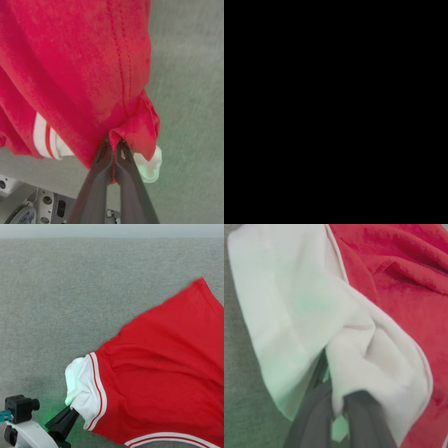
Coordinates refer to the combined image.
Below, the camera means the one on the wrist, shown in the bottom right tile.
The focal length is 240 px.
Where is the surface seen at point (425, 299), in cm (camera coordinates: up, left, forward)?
(3.6, -8.9, 22.9)

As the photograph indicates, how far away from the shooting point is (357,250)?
0.614ft

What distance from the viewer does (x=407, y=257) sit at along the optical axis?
225 mm

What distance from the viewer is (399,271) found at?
21.1cm

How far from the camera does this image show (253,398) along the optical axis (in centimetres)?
11.2

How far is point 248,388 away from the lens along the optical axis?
0.366 ft

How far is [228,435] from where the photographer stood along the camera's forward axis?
104 mm

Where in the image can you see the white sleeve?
(305, 304)

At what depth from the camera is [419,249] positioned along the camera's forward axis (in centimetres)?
22.0

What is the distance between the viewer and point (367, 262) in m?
0.187

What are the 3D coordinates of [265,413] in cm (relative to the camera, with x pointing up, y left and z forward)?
(-3.6, 3.3, 11.3)
